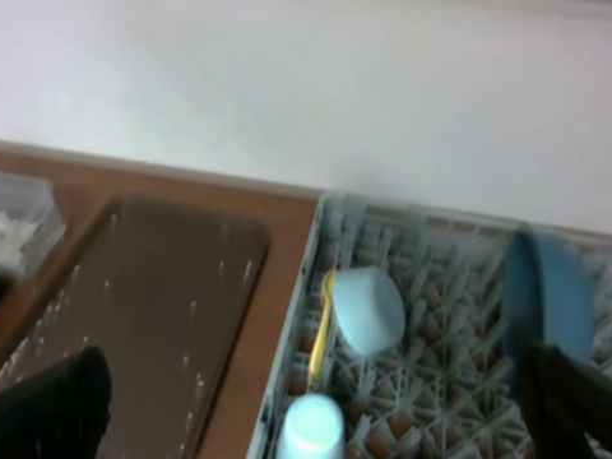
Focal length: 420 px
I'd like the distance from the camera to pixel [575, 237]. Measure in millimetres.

Pixel [575, 237] lies at roughly 628 mm from the camera.

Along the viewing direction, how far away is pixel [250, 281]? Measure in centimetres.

The z-distance from the camera to pixel [250, 281] is 64.9 cm.

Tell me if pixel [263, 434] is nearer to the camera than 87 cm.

yes

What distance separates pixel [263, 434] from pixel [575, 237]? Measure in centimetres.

The estimated distance from pixel [575, 237] to pixel [263, 434] is 53.5 cm.

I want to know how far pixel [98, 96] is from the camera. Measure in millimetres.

The camera sees pixel [98, 96] at a depth of 706 mm.

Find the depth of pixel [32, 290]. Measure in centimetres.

Along the camera's viewing axis, pixel [32, 290] is 62.4 cm out.

